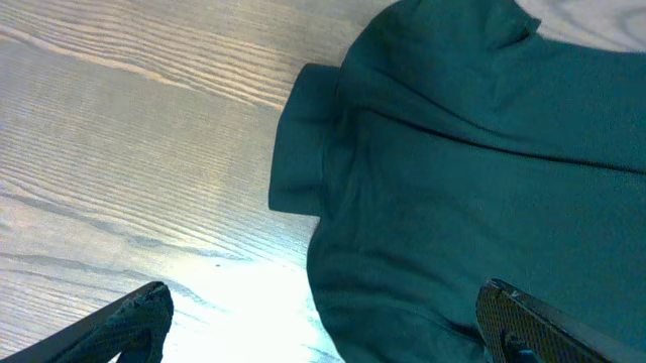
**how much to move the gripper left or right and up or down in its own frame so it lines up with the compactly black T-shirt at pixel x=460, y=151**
right by 6.6in / down by 2.9in

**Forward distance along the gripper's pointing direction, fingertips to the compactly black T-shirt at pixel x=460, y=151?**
12.2in

